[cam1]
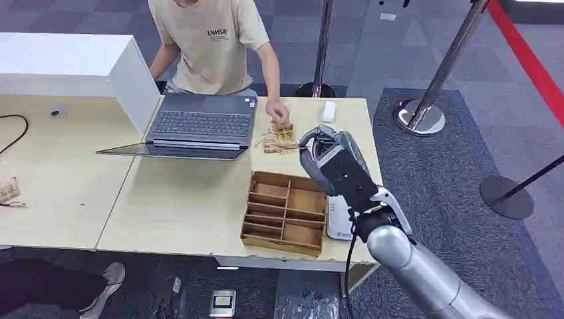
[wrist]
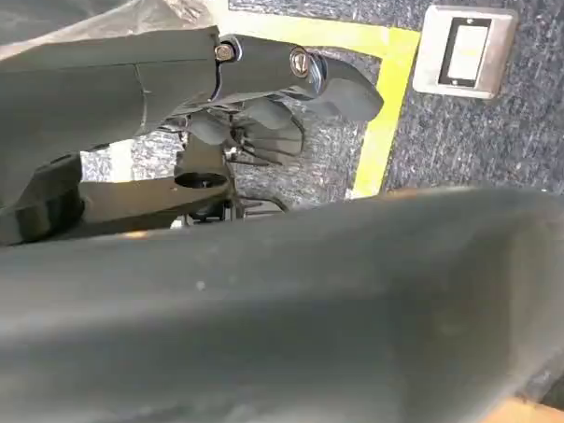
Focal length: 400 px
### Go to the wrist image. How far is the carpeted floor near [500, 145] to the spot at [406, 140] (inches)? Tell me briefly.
Roughly 4.8 inches.

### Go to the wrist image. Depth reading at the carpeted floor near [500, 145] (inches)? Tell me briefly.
I'd estimate 21.6 inches.

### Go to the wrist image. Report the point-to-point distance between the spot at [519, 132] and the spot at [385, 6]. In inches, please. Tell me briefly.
That's roughly 9.5 inches.

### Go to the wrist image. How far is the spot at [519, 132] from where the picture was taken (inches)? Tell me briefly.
Depth: 21.1 inches.

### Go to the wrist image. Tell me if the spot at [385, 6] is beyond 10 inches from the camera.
yes

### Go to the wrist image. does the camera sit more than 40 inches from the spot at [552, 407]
no

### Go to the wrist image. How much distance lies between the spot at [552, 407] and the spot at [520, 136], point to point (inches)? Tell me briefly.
I get 17.7 inches.

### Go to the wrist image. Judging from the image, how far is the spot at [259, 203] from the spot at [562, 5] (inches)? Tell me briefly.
Estimated: 18.7 inches.

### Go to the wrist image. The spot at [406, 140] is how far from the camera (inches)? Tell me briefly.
Roughly 23.0 inches.

